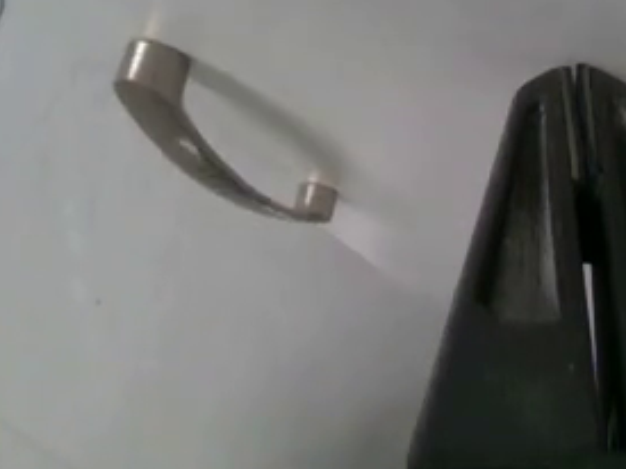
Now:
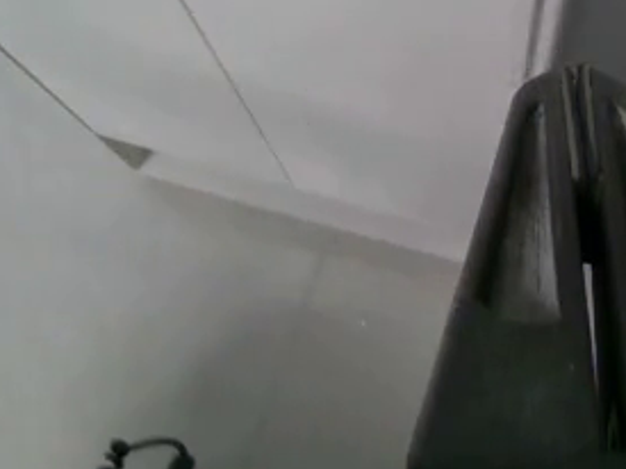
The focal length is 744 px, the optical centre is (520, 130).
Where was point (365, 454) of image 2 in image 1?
out of view
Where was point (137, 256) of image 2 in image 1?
[342, 281]
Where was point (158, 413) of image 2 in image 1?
out of view
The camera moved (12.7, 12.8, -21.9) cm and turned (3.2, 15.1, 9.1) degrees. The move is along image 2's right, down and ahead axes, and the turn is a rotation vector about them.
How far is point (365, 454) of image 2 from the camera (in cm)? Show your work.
Match in image 1: out of view, so can't triangulate
Depth by eye ~ 103.9 cm
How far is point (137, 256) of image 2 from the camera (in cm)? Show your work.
Match in image 1: (342, 281)
Lens distortion: small
With the camera's turn undone = (342, 281) rotated by (-3.2, -15.1, -9.1) degrees = (146, 389)
Shift in y = 389 - 256 = 133 px
Pixels from centre = 389 - 130 = 259 px
Depth = (focal length * move down - pixels from centre * move ahead) / shift = (744 * 12.8 - 259 * (-21.9)) / 133 = (9523.2 - (-5672.1)) / 133 = 15195.3 / 133 = 114.3 cm
